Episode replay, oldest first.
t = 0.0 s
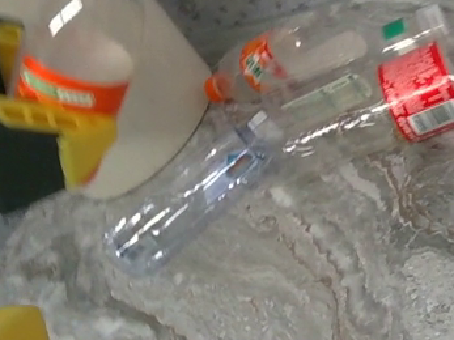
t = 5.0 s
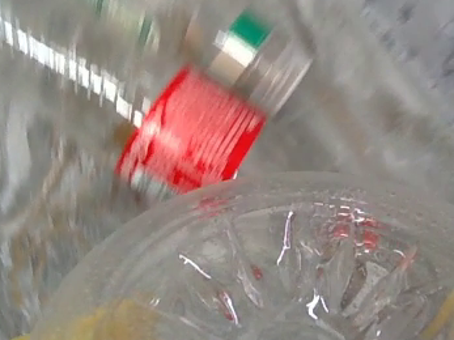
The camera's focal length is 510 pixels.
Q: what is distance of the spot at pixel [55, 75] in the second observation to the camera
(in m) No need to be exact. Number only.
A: 0.28
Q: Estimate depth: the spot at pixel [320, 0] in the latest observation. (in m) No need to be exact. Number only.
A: 0.36
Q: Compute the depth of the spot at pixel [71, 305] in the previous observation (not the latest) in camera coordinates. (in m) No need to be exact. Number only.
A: 0.54
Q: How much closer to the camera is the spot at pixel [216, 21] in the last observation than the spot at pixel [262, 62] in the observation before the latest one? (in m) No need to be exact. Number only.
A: 0.16
